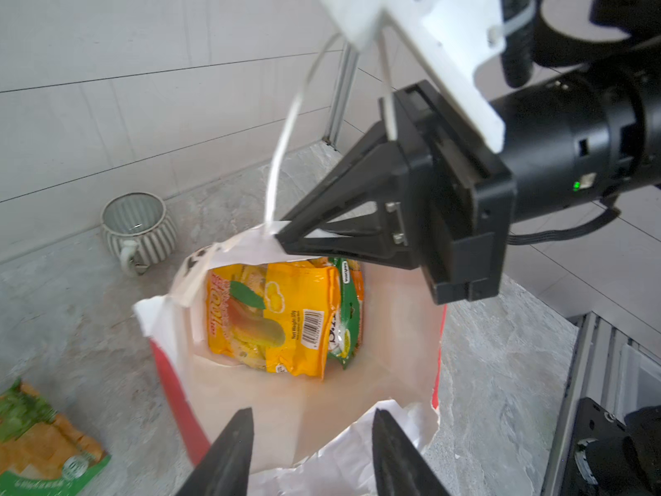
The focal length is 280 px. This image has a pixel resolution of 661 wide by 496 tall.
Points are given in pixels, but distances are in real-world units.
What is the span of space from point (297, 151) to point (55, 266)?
0.563m

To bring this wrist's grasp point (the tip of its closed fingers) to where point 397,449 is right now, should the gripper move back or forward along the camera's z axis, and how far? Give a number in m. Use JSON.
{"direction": "back", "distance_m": 0.019}

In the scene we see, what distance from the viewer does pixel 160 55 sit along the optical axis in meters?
0.414

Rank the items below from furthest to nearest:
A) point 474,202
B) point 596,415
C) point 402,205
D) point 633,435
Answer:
point 596,415 → point 633,435 → point 402,205 → point 474,202

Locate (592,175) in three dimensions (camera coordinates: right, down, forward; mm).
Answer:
(110, -28, 128)

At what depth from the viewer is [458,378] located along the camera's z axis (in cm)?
44.2

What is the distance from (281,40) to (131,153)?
345 millimetres

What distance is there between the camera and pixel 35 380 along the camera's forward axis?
0.969 ft

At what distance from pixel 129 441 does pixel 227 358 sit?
130 millimetres

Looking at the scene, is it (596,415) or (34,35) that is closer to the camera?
(34,35)

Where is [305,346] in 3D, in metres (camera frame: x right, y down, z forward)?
(-0.031, 0.113, 0.328)

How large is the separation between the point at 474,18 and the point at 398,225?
0.262 ft

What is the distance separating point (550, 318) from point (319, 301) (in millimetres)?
531

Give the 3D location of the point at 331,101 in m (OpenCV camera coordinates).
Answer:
(-0.002, -0.365, 0.770)

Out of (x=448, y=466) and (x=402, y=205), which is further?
(x=448, y=466)

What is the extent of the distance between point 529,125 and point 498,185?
4.4cm

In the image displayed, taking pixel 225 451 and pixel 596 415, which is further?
pixel 596 415

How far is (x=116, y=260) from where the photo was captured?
417 mm

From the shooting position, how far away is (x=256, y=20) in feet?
1.631

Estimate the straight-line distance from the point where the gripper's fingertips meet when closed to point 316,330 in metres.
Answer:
0.233

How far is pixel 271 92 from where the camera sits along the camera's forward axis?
0.607 metres

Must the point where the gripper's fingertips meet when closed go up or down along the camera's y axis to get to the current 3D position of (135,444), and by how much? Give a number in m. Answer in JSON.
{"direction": "down", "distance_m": 0.150}

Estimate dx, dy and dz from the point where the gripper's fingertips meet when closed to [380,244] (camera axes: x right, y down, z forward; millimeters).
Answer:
(36, -57, 74)

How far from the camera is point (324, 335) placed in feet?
1.045

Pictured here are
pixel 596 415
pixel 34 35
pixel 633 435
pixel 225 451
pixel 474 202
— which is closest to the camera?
pixel 225 451

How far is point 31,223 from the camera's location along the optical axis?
393 mm

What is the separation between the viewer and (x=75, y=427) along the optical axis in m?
0.279
